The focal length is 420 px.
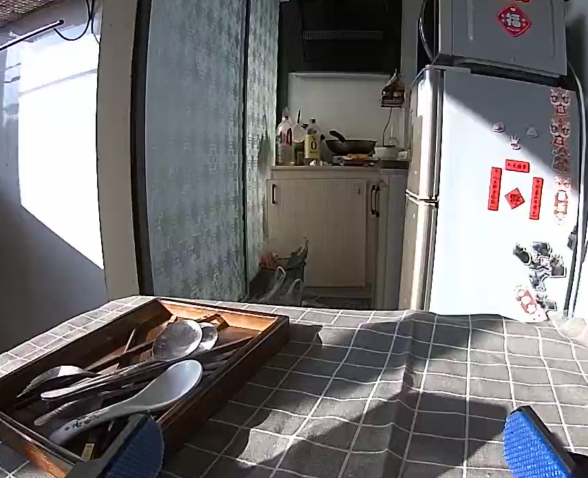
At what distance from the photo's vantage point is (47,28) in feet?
2.055

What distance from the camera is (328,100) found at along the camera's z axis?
2.642 meters

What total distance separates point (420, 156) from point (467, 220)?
179 millimetres

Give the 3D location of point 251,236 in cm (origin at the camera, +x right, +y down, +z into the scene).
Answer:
(-20.8, -1.3, 208.2)

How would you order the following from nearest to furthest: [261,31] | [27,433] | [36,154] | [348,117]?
[27,433]
[36,154]
[261,31]
[348,117]

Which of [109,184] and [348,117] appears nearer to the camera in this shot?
[109,184]

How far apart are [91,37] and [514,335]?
35.30 inches

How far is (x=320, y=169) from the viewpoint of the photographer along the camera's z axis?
2.245 meters

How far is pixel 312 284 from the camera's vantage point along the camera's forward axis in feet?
7.651

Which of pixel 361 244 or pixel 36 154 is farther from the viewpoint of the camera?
pixel 361 244

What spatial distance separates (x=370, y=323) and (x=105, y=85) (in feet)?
2.307

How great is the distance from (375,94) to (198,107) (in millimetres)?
1529

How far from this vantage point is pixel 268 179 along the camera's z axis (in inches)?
91.64

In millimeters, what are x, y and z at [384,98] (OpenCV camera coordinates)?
(495, -804, 2274)

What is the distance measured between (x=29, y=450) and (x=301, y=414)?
206mm

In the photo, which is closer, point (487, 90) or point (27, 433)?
point (27, 433)

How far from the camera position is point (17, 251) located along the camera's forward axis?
0.853 m

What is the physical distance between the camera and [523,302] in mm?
901

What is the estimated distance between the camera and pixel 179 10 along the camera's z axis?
1134mm

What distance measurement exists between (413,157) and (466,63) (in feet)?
0.900

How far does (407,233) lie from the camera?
3.590 feet

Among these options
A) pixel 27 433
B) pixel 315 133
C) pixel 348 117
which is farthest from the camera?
pixel 348 117

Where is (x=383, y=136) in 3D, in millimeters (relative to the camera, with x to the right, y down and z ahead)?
(551, -660, 2591)
